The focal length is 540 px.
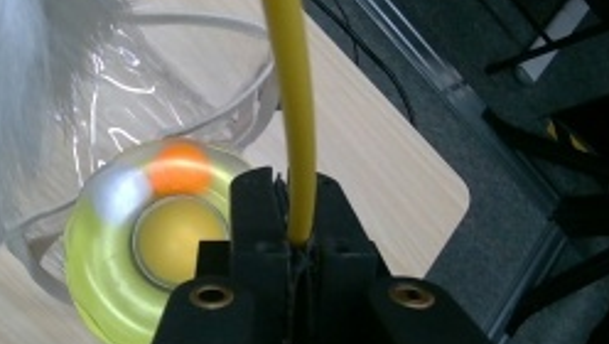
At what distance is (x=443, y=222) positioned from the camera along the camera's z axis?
0.60 m

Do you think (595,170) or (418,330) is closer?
(418,330)

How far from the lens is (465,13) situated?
61.97 inches

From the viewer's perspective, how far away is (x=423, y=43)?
1493mm

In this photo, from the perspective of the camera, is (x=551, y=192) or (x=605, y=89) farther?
(x=605, y=89)

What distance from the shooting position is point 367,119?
578 mm

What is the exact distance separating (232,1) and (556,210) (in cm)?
137.8

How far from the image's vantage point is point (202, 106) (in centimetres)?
49.5

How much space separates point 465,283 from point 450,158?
1.080 ft

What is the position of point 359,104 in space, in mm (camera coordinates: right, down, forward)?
(56, -71, 576)

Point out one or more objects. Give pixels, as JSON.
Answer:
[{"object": "wand", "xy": [278, 33]}, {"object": "feather tuft", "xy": [18, 57]}, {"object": "disc", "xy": [148, 246]}]

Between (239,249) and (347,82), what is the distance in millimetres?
505

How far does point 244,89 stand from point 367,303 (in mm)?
452

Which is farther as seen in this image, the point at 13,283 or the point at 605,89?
the point at 605,89

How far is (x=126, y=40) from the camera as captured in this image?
0.47 m

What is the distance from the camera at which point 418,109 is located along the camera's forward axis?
1457 mm

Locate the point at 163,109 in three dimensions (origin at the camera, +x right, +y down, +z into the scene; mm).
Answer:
(-130, -57, 478)

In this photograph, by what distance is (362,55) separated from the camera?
1.40 metres
